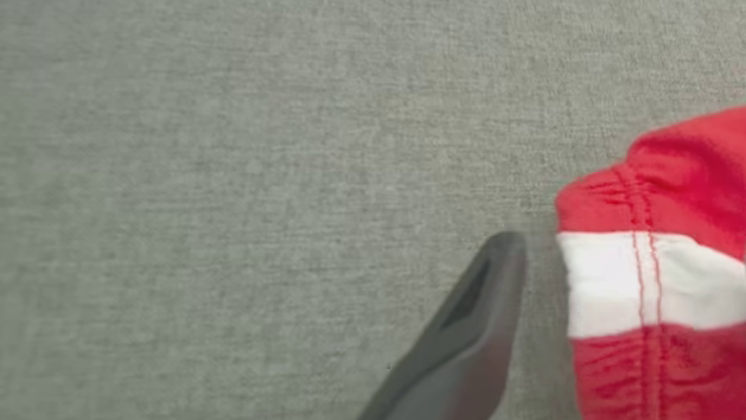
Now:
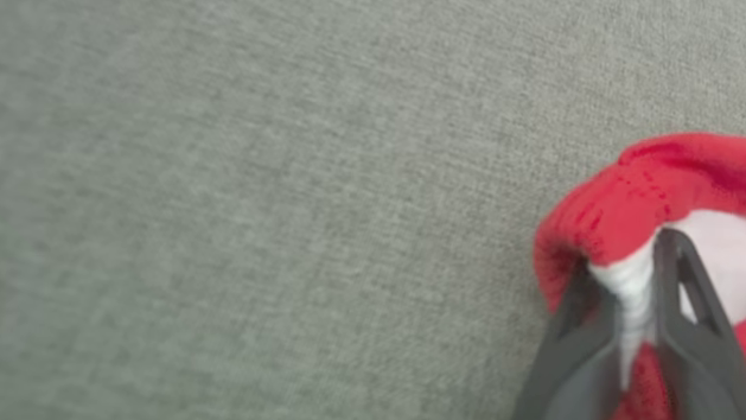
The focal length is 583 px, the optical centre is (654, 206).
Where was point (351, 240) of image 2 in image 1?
[75, 306]
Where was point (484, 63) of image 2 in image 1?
[186, 93]
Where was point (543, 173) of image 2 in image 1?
[261, 184]
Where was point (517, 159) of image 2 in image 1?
[231, 178]
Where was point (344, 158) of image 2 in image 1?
[56, 234]
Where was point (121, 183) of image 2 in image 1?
out of view
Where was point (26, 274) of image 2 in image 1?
out of view
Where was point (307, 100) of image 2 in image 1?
[13, 191]
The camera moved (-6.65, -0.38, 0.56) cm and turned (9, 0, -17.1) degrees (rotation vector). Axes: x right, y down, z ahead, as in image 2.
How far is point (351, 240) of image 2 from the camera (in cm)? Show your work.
Same point in image 1: (75, 306)
Lens distortion: too large to triangulate
Depth by eye: about 10.8 cm
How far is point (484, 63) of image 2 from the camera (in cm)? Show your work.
Same point in image 1: (186, 93)
Lens distortion: too large to triangulate
Depth by eye: about 14.5 cm
